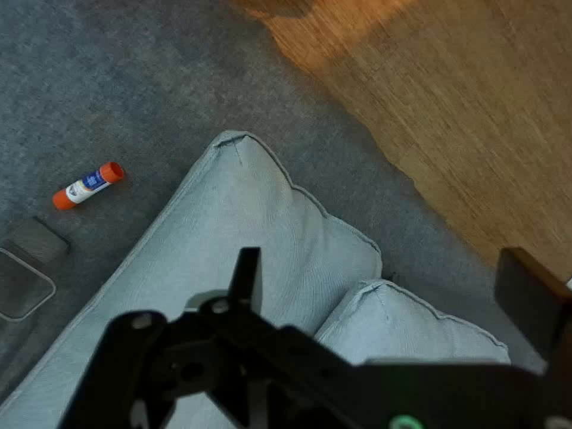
Operator: Is the spot at pixel 414,33 at less than 600 millimeters from the camera?
A. No B. Yes
Robot: A
Operator: Please estimate how far the red-and-white glue stick at 87,186 lies from the grey pillows at 270,215.
A. 481 millimeters B. 882 millimeters C. 263 millimeters D. 143 millimeters
Robot: C
Operator: Depth to the spot at pixel 90,336, please.
A. 262 millimeters B. 576 millimeters
Robot: B
Operator: Need to know if the spot at pixel 261,171 is further from the camera than the spot at pixel 441,37.
A. Yes B. No
Robot: B
